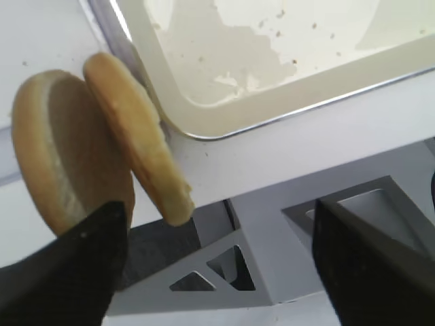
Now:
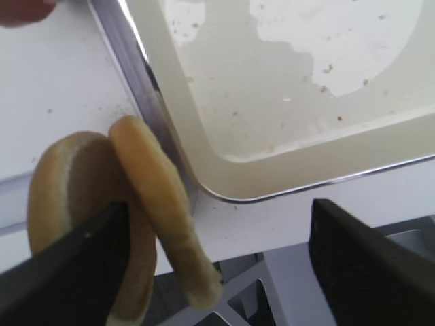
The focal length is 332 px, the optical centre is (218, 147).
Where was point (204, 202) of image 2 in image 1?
[178, 151]
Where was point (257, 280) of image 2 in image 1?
[235, 246]
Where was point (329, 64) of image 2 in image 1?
[282, 10]
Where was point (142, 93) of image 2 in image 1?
[112, 42]
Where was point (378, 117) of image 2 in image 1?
[328, 58]
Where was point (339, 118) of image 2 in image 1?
[294, 61]
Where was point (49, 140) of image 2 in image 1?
hidden
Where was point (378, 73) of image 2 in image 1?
[325, 17]
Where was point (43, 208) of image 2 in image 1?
[25, 121]
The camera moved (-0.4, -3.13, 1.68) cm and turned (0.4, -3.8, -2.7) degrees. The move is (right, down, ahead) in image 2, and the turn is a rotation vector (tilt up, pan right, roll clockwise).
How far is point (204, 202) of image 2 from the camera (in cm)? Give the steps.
Same point in image 1: (178, 151)
Lens distortion: small
Corrected for the turn = (178, 151) rotated by (-0.4, 3.8, 2.7) degrees = (200, 152)
Disparity in y = 152 - 202 = -50 px
Pixels from centre = 152 - 147 = 5 px
Depth = (focal length × move down - pixels from centre × move ahead) / disparity = (332 × (-3.13) - 5 × 1.68) / (-50) = (-1039.16 - 8.4) / (-50) = -1047.56 / (-50) = 21.0 cm
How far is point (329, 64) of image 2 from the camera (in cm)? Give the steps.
Same point in image 1: (282, 10)
Lens distortion: small
Corrected for the turn = (282, 10) rotated by (-0.4, 3.8, 2.7) degrees = (311, 14)
Disparity in y = 14 - 64 = -50 px
Pixels from centre = 14 - 147 = -133 px
Depth = (focal length × move down - pixels from centre × move ahead) / disparity = (332 × (-3.13) - (-133) × 1.68) / (-50) = (-1039.16 - (-223.44)) / (-50) = -815.72 / (-50) = 16.3 cm
